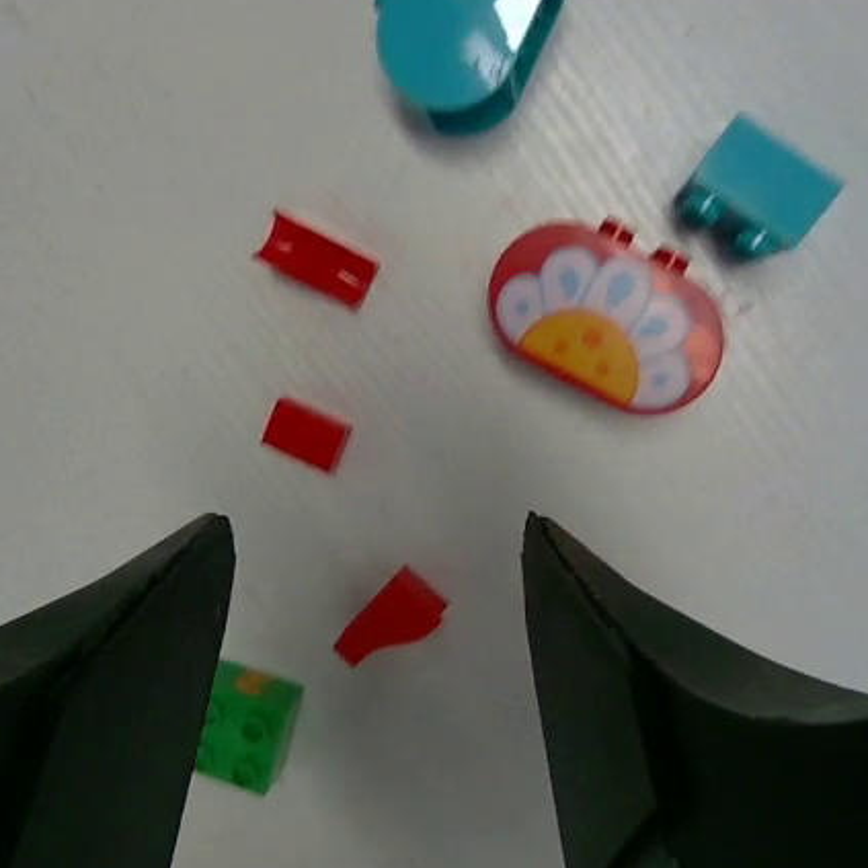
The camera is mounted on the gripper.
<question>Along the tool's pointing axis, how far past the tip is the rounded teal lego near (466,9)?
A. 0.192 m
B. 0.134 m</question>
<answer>B.</answer>
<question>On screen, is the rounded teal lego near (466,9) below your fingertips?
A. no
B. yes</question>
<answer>A.</answer>
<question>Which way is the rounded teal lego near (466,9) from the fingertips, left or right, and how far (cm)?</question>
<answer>2.0 cm right</answer>
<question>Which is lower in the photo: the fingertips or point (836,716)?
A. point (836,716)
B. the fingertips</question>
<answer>A.</answer>
